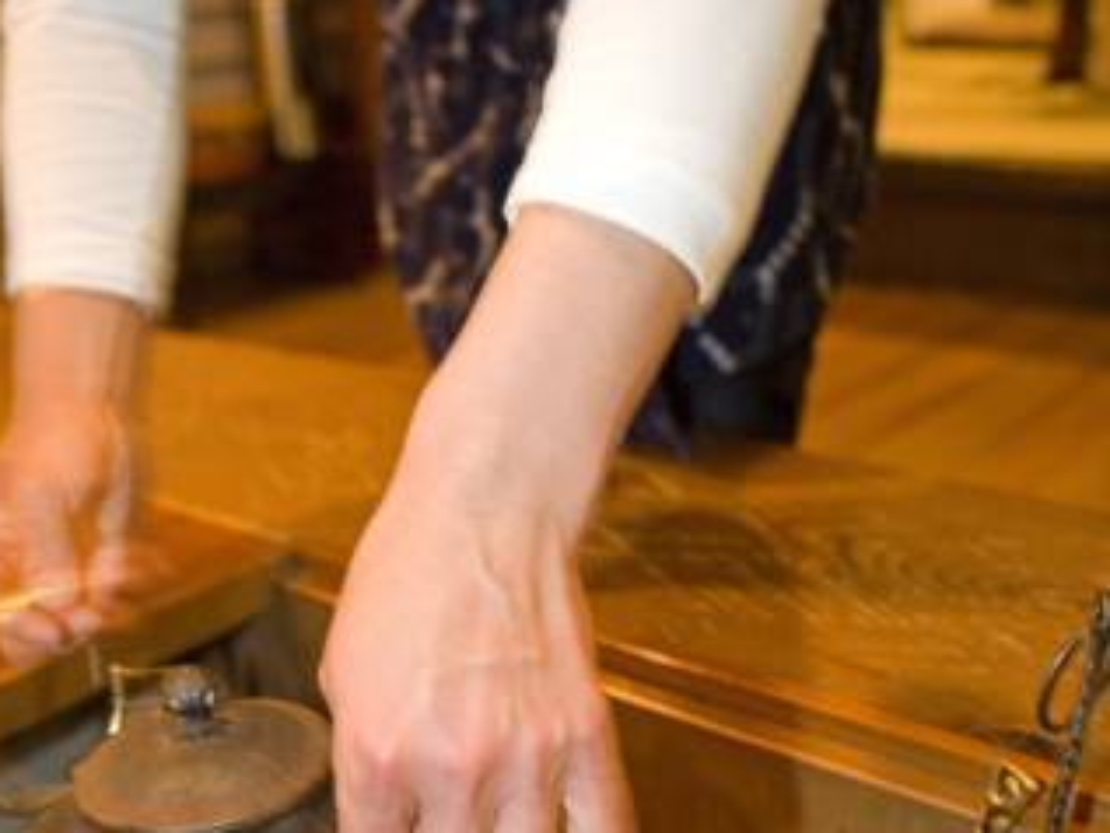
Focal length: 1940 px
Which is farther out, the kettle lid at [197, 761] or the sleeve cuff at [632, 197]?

The kettle lid.

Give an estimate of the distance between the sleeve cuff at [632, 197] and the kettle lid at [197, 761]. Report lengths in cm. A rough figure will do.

31 centimeters.

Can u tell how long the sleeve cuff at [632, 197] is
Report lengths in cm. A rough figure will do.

8 centimeters.

